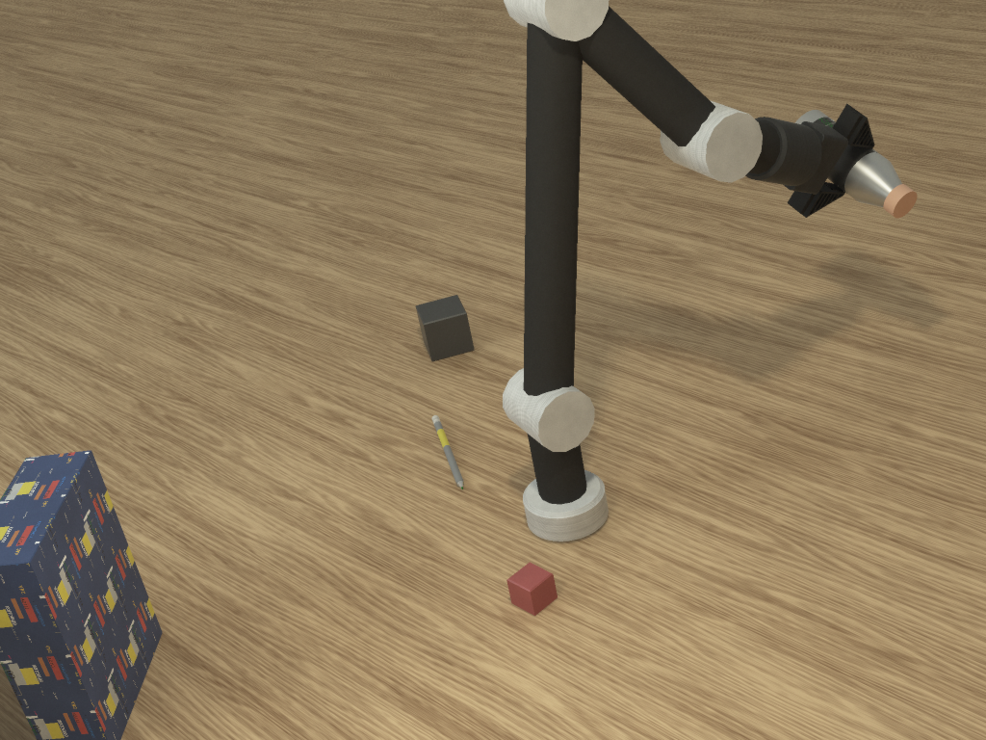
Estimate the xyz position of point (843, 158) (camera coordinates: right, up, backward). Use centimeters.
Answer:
(33.8, 20.4, -131.5)

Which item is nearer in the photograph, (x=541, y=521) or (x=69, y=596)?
(x=69, y=596)

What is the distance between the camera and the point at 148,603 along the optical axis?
125.4cm

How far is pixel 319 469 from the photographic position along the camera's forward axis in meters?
1.47

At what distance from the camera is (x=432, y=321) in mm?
1607

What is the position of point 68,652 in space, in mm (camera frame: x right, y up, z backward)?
(-339, -226, -1090)

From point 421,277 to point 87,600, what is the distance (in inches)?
31.93

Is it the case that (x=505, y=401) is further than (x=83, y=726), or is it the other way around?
(x=505, y=401)

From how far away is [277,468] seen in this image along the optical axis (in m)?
1.49

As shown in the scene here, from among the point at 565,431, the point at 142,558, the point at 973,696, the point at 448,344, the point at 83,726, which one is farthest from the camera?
the point at 448,344

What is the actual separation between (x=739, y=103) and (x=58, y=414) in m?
1.16

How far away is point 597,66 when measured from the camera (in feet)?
3.67

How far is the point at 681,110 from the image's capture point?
1137mm

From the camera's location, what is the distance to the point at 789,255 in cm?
170.7

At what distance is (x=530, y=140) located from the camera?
1138 mm

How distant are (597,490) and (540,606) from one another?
0.14 metres

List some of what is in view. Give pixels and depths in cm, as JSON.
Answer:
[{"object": "block", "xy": [531, 589], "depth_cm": 119.4}]

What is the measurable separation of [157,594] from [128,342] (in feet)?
1.89
